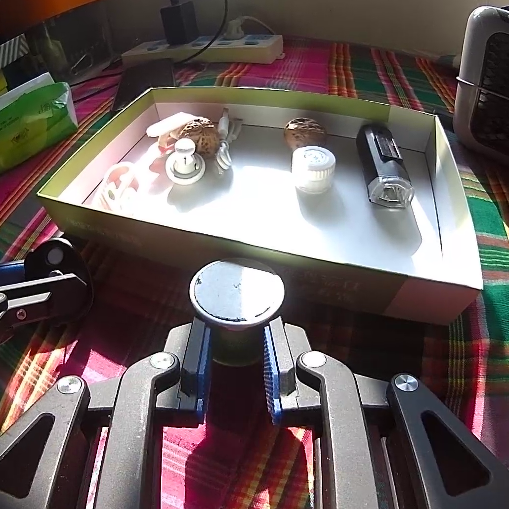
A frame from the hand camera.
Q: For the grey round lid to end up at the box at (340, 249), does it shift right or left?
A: right
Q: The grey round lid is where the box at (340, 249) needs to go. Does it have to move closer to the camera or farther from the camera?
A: closer
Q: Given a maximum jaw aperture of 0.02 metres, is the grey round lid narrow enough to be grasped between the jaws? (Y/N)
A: N
